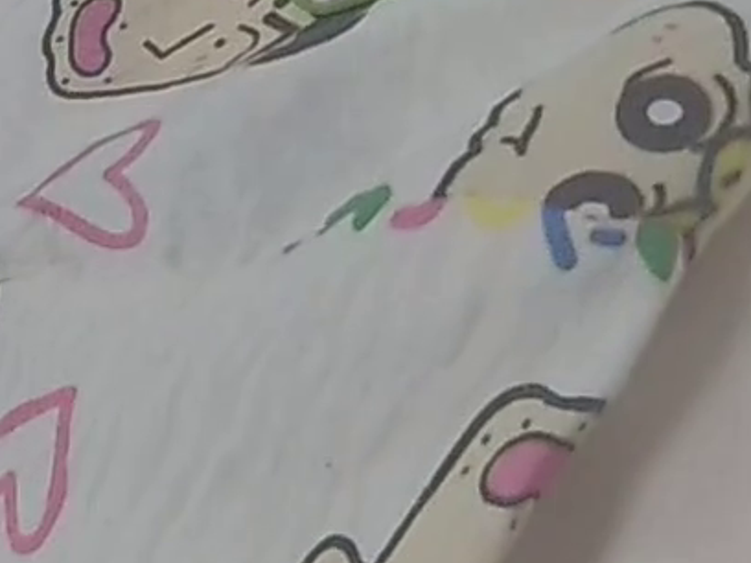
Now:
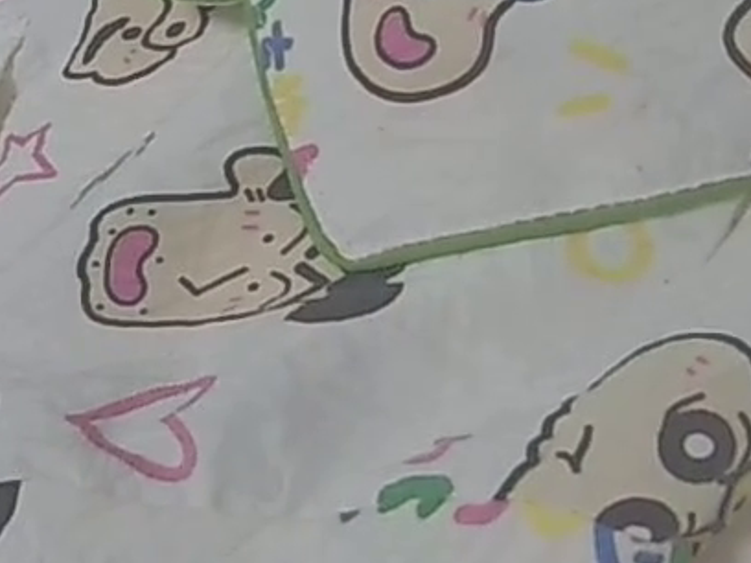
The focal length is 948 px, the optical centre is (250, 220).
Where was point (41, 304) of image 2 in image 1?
[8, 88]
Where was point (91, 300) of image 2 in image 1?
[56, 76]
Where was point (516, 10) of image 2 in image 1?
out of view
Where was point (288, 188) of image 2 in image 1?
out of view
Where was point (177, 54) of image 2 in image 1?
out of view
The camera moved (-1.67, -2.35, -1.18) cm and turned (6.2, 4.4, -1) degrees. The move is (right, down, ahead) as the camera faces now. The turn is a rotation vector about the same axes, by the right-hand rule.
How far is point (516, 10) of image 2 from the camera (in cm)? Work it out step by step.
In image 1: out of view, so can't triangulate
Depth by eye ≈ 13.2 cm
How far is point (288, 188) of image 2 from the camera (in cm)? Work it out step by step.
In image 1: out of view, so can't triangulate
Depth by eye ≈ 16.3 cm
